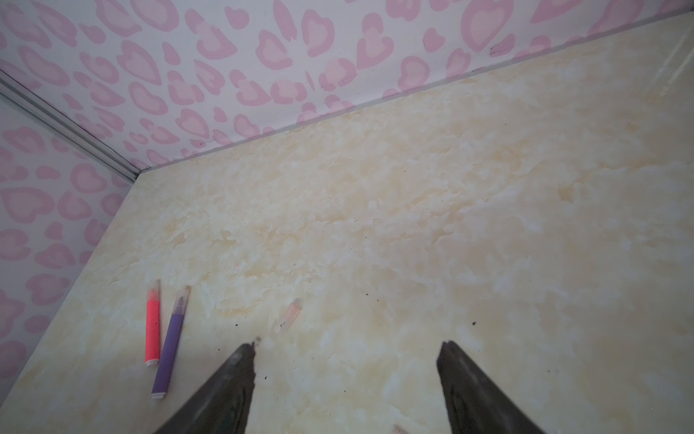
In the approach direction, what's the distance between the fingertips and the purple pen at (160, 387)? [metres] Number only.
0.126
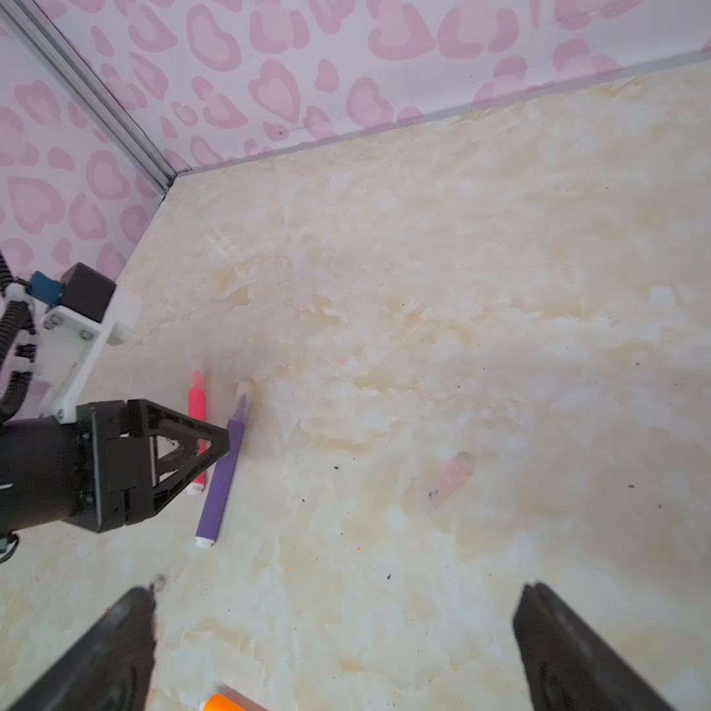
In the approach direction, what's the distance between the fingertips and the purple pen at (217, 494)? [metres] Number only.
0.212
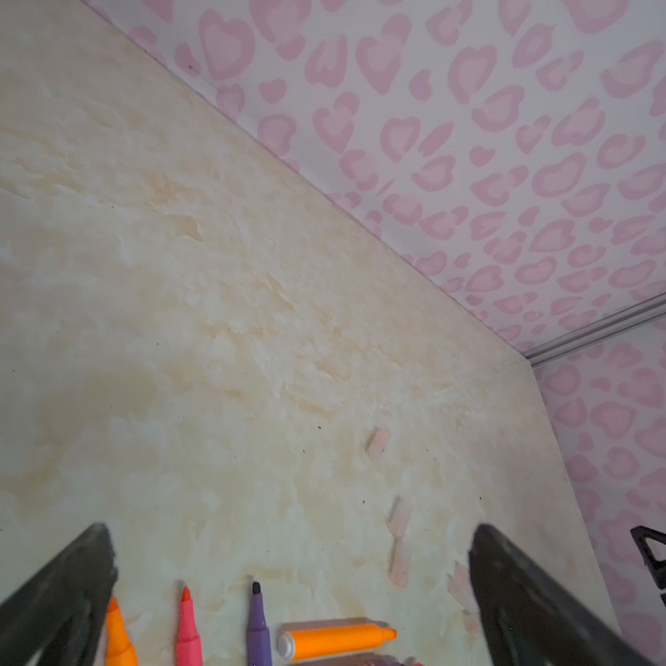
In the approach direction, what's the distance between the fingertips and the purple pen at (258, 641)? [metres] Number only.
0.075
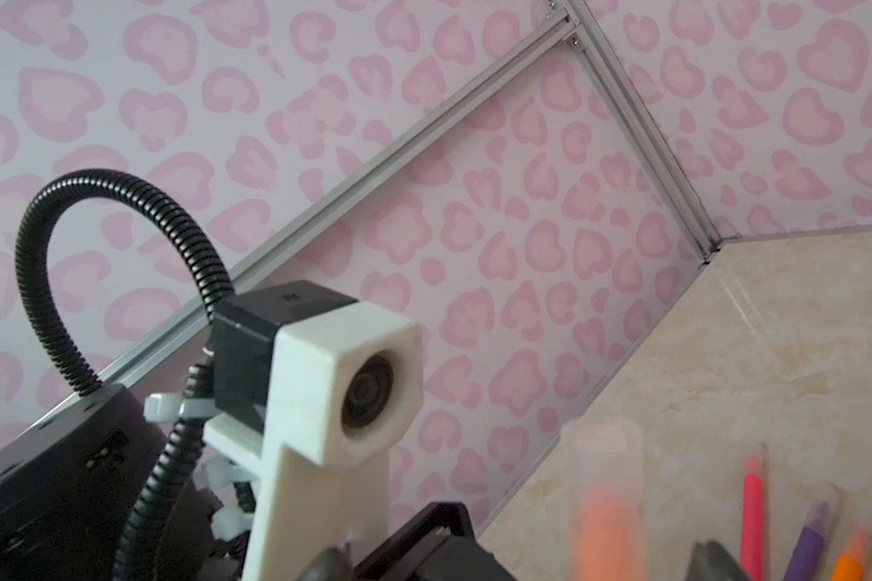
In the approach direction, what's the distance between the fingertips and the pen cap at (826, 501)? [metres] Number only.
0.217
